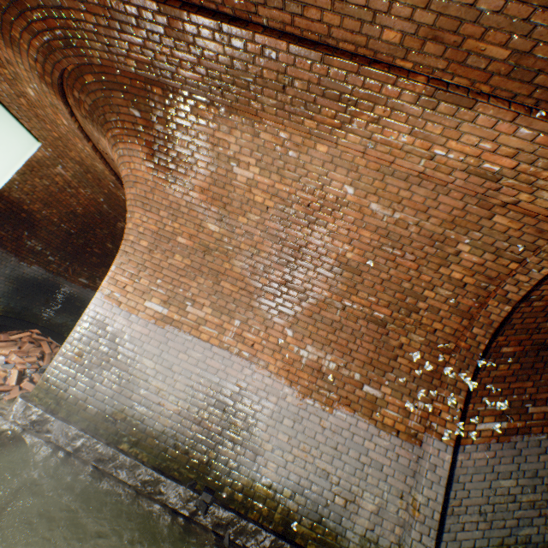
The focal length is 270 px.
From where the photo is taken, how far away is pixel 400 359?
3904mm

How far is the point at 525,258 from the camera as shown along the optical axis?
3.18m

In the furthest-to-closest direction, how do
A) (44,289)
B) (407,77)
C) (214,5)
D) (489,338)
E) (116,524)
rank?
(44,289), (489,338), (116,524), (214,5), (407,77)

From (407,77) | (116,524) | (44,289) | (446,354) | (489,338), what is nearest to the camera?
(407,77)

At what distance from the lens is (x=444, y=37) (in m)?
1.87

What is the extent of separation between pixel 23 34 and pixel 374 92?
4.36 metres

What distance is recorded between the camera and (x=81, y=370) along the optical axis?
3889mm

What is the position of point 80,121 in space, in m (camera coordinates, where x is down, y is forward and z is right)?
(-2.72, 4.88, -3.45)

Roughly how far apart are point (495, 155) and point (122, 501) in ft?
17.0

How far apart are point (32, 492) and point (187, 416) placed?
1596 mm

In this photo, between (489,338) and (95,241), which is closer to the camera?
(489,338)

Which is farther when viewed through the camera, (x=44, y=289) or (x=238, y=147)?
(x=44, y=289)

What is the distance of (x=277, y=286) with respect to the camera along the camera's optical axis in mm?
4137

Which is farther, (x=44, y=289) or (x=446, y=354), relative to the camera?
(x=44, y=289)

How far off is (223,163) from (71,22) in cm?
208

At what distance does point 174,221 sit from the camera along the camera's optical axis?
14.1 feet

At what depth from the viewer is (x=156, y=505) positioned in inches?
126

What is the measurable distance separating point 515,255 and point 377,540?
3.79 metres

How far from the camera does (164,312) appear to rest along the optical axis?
4156 mm

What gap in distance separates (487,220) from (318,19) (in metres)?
2.63

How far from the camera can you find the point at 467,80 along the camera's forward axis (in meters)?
2.08

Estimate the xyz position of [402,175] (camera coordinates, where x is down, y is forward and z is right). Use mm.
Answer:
(-1092, 3053, 1426)

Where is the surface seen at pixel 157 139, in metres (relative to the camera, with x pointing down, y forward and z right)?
(-1.91, 3.91, -1.67)
